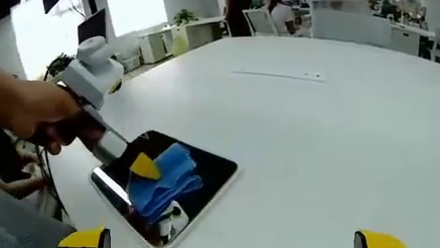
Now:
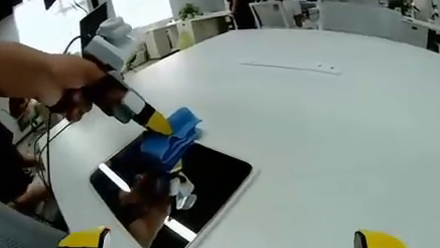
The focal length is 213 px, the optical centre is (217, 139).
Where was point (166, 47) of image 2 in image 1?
[161, 52]
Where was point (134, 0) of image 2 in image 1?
[130, 4]
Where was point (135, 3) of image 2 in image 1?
[131, 7]
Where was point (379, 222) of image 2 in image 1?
[352, 217]
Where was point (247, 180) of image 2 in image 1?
[232, 177]
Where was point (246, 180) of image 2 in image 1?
[231, 177]
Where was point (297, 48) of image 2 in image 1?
[287, 57]
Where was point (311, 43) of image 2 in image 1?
[301, 52]
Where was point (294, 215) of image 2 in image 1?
[273, 209]
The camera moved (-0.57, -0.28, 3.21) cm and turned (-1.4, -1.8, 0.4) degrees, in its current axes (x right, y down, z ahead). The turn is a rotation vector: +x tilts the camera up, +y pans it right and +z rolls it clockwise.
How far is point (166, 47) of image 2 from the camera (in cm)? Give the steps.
Same point in image 1: (161, 52)
Lens distortion: too large to triangulate
Depth by eye ≈ 418.7 cm
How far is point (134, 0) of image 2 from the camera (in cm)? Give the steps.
Same point in image 1: (130, 4)
Lens distortion: too large to triangulate
Depth by eye ≈ 378.0 cm
